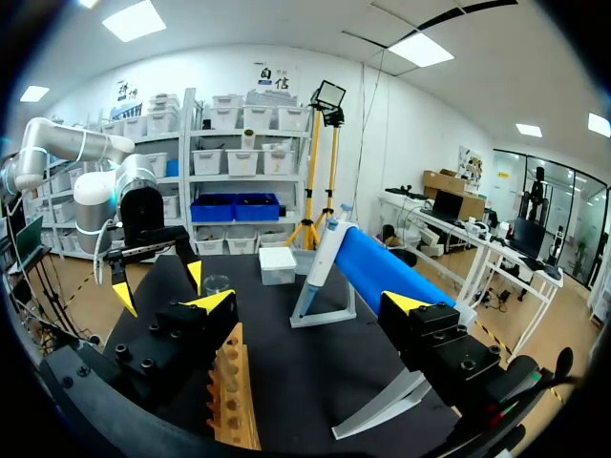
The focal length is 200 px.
the white tip box near column 279, row 264 broader than 2 inches
Return a boolean.
true
I want to know how far the white tip box near column 279, row 264 is from the camera.
22.9 inches
